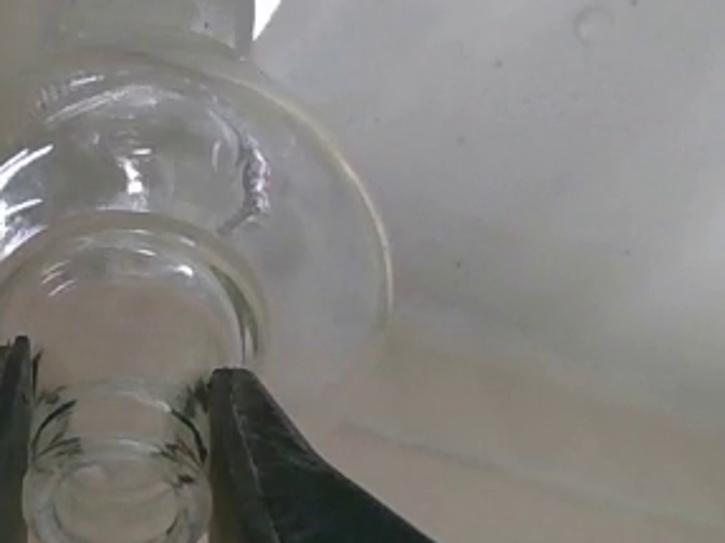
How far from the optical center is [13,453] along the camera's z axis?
0.361 ft

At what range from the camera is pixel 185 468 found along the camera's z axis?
0.440 feet

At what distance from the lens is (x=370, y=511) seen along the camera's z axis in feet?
0.31

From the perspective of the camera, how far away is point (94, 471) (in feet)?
0.43

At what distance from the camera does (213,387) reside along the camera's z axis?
12.9 centimetres

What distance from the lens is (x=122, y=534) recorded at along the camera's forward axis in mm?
133

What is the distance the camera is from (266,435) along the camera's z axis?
11.1cm

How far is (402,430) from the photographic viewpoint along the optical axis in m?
0.26
